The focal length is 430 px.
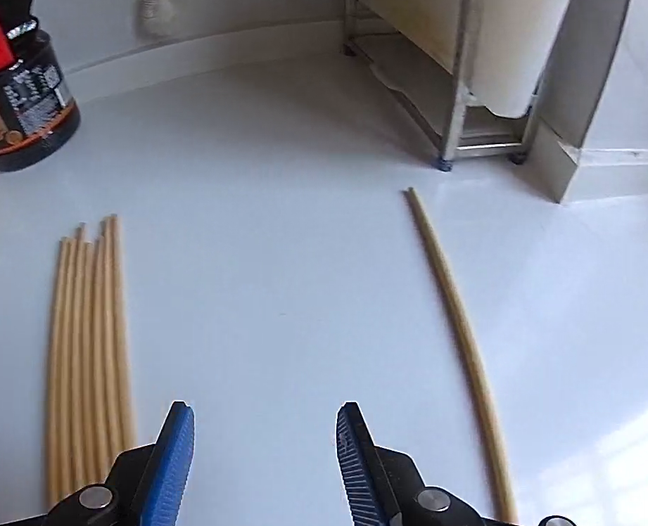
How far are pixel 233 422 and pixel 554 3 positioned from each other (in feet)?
0.894

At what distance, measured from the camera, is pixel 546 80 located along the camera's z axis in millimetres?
258

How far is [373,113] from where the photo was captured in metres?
0.356

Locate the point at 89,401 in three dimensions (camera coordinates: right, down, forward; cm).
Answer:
(-11.8, 6.9, 18.8)

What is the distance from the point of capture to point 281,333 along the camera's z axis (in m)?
0.222

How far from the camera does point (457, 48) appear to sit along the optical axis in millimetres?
237

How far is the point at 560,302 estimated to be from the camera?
0.780ft

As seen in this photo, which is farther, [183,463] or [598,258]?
[598,258]

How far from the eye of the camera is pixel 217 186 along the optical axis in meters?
0.294

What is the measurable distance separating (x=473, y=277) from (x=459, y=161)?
0.112 m

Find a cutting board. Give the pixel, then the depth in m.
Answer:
[444, 43], 0.263 m

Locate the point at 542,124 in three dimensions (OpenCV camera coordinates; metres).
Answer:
(0.169, -0.109, 0.290)

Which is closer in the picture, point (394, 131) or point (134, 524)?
point (134, 524)

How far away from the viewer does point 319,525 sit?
161 mm

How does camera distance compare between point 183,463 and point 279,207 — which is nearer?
point 183,463

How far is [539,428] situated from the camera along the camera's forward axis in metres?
0.190

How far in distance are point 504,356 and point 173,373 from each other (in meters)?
0.175

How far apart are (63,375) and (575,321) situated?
0.970 feet
